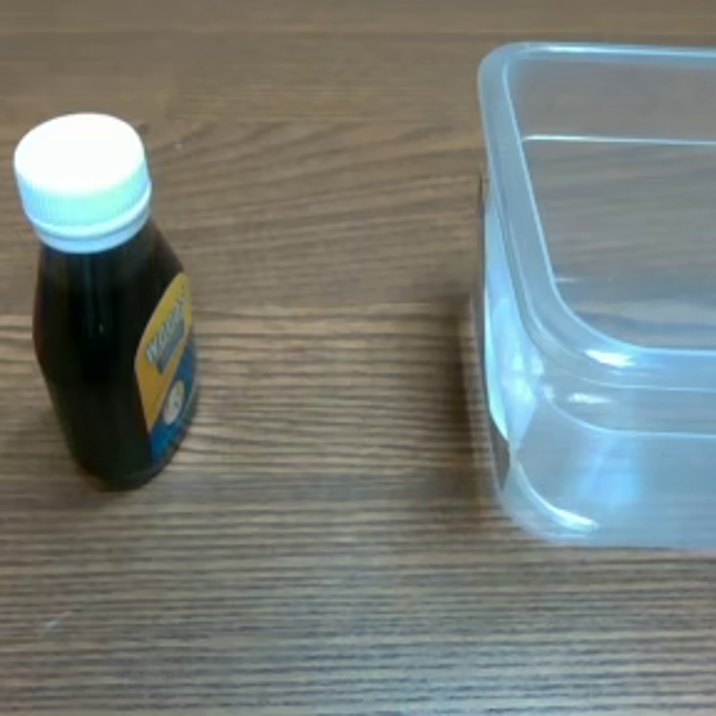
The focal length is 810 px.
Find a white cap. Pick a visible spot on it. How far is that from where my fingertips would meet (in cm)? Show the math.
Where the fingertips would meet: pixel (344, 556), depth ≈ 9.5 cm
White cap: pixel (78, 155), depth ≈ 18.5 cm
Forward = object depth - fingertip depth = 18.5 - 9.5 = 9.0 cm
Right of the fingertips ≈ -6.2 cm
Down from the fingertips ≈ -6.0 cm
Total distance = √(forward² + right² + down²) = √(9.0² + (-6.2)² + (-6.0)²) = 12.5 cm
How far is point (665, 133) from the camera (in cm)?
26.3
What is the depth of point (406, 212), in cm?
34.9
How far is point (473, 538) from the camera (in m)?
0.243
